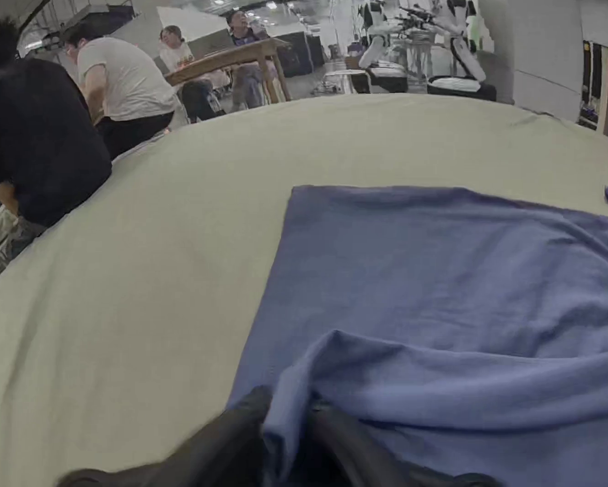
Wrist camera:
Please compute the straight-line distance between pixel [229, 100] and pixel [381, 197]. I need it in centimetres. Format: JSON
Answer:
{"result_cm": 221.7}
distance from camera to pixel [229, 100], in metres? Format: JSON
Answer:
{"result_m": 1.969}
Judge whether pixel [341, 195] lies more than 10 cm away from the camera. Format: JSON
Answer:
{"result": true}
